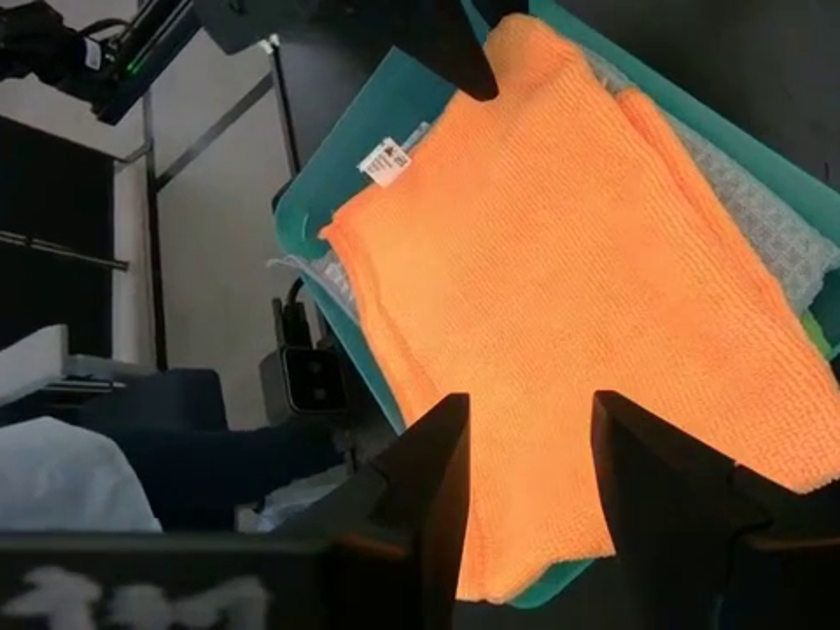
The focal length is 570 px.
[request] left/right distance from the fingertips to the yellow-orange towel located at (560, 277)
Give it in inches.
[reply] Right: 0.9 inches
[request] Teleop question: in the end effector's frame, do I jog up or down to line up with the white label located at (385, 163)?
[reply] Up
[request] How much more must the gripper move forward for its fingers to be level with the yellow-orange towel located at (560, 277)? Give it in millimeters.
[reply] 118 millimeters
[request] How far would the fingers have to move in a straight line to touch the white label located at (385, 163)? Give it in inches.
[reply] 8.4 inches
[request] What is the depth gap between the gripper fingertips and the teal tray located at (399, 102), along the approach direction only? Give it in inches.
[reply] 9.6 inches
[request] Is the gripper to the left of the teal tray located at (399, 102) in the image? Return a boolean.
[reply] False
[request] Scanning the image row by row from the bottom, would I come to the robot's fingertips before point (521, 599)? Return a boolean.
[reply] False
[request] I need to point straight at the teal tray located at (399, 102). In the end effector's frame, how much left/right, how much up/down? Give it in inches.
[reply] Left: 2.1 inches / up: 2.3 inches
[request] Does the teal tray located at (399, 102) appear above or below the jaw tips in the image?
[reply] Above
